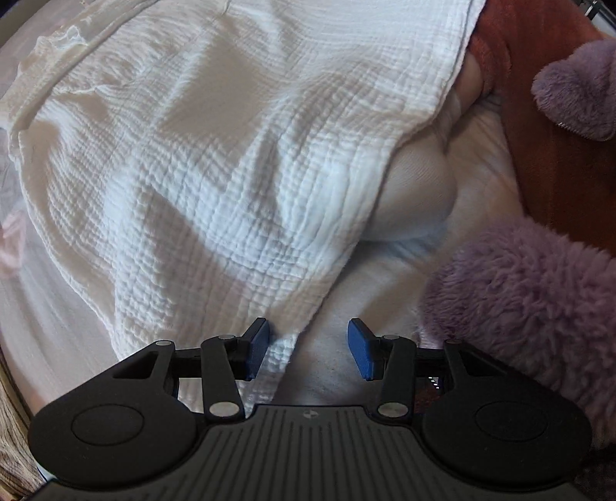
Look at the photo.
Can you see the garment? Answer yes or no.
yes
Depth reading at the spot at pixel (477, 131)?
18.0 inches
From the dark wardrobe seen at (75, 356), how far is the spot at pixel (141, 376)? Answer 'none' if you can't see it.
none
